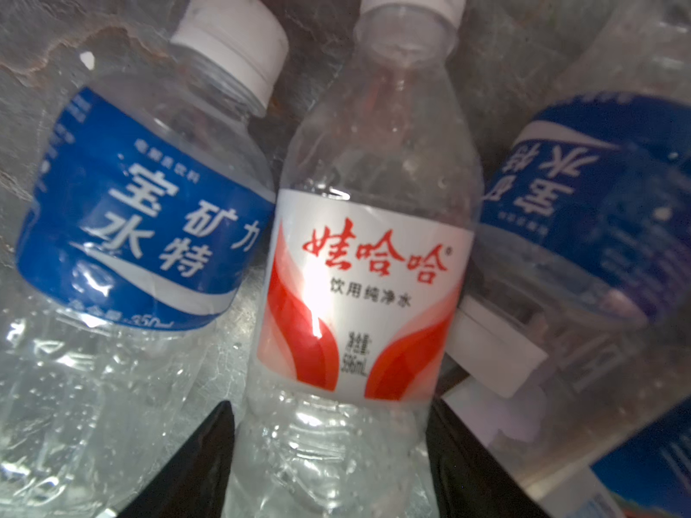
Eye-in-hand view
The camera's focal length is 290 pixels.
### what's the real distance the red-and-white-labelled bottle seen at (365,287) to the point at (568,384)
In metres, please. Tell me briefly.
0.08 m or so.

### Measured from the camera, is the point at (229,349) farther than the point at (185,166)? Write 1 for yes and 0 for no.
1

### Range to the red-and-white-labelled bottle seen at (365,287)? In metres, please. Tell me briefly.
Depth: 0.07 m.

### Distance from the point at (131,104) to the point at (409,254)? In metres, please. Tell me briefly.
Straight line: 0.08 m.

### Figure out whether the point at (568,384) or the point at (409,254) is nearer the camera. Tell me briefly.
The nearer one is the point at (409,254).

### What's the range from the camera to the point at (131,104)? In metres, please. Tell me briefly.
It's about 0.07 m away.

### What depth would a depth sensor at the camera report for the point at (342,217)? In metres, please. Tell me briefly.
It's roughly 0.07 m from the lens.

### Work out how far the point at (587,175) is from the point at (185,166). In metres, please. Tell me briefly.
0.11 m or so.

